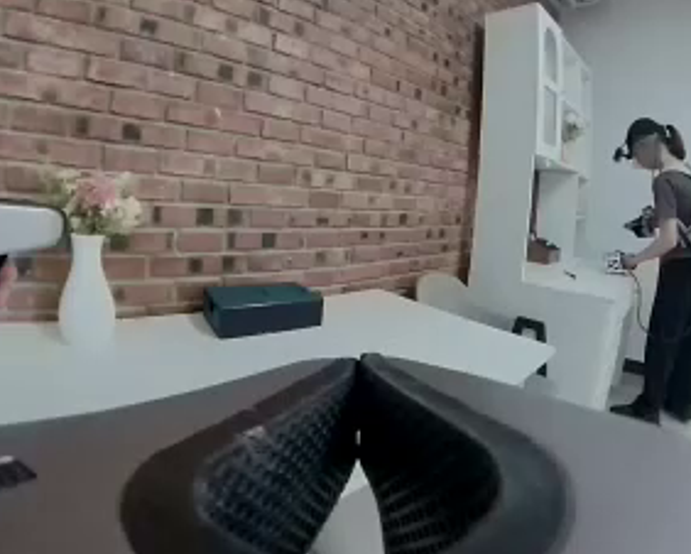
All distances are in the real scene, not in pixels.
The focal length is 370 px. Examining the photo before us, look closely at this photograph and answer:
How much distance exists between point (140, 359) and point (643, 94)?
2968mm

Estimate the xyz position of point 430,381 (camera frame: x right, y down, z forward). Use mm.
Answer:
(22, 28, 99)

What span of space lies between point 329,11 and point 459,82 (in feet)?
2.505

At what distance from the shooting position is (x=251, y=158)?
0.910m

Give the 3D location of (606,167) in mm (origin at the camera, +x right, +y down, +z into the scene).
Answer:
(1810, -654, 2147)

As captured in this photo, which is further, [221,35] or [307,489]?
[221,35]

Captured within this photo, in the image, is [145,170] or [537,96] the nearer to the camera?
[145,170]

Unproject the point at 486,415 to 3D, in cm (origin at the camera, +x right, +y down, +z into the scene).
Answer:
(2.9, 3.0, 7.7)

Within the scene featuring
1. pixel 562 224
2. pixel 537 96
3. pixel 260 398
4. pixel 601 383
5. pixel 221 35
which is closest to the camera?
pixel 260 398

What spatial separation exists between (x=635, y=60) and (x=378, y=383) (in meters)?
2.974

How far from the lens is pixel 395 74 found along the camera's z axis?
1.165 metres

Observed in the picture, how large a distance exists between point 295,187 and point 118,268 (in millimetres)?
509

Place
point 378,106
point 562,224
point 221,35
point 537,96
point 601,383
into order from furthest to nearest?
point 562,224 > point 601,383 > point 537,96 > point 378,106 > point 221,35

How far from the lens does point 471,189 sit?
167.7 cm

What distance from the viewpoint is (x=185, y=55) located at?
713 millimetres

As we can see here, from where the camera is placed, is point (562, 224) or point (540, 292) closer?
point (540, 292)

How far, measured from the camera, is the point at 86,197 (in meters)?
0.562

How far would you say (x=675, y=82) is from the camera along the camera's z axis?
1681 millimetres

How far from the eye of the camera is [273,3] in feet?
2.624

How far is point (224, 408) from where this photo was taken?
8.3 centimetres

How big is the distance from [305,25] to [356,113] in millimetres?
326

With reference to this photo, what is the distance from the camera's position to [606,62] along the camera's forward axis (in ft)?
6.417

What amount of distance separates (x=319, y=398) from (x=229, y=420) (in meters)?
0.025
